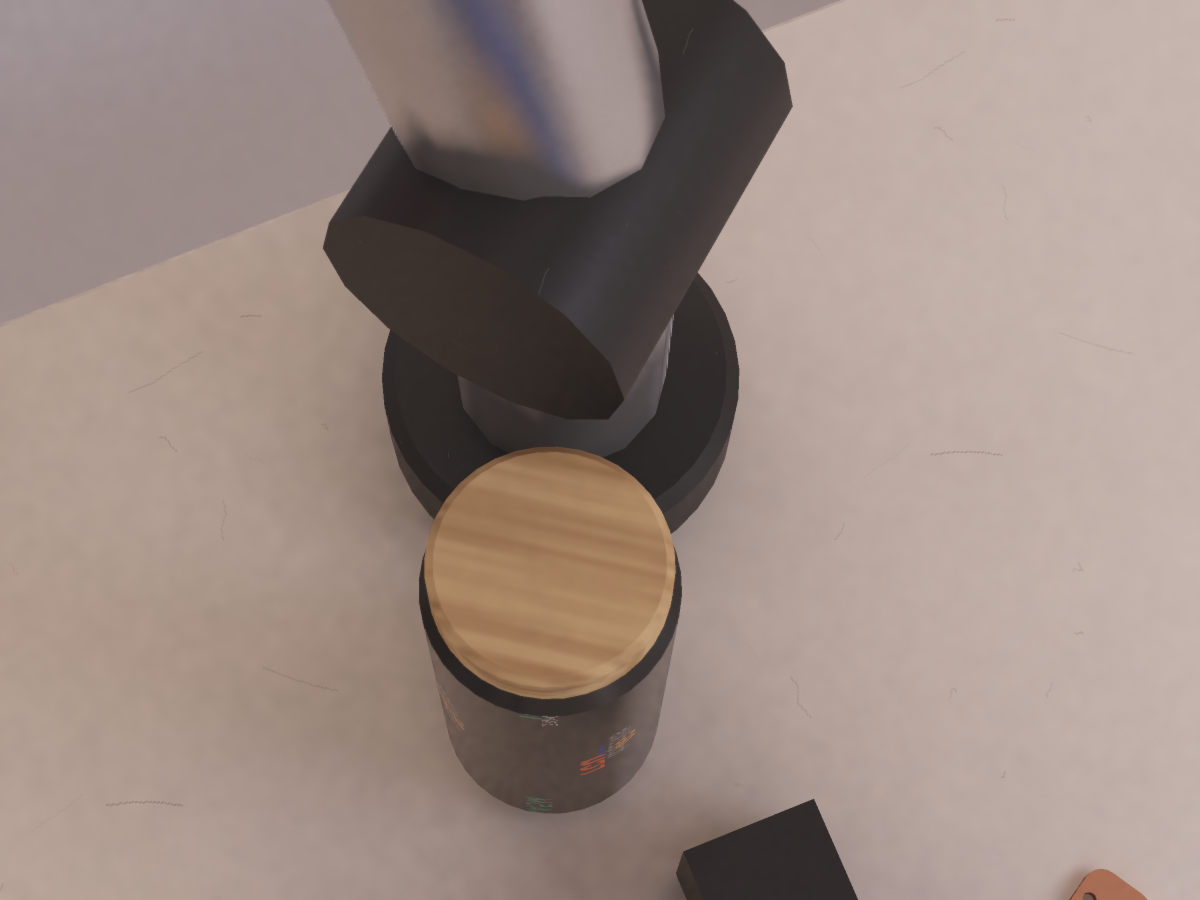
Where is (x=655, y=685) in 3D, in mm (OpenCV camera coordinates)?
(13, 56, 510)

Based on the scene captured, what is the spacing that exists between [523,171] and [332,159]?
20.07 inches

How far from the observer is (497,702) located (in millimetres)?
482

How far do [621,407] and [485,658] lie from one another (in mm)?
124

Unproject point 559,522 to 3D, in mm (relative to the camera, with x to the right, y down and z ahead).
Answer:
(-9, 16, 477)

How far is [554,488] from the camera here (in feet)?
1.573

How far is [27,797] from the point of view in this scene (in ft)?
1.976

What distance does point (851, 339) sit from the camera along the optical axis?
2.147 ft

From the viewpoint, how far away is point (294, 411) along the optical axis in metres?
0.643

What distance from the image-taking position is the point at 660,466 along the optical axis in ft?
1.976

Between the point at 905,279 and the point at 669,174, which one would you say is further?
the point at 905,279

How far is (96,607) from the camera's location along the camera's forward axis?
621mm

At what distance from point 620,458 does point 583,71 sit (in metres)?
0.191

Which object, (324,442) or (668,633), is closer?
(668,633)

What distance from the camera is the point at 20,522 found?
63.0cm

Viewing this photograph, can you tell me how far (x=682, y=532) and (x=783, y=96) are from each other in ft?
0.567

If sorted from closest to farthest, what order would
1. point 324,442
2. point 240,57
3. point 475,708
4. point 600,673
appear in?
1. point 600,673
2. point 475,708
3. point 324,442
4. point 240,57
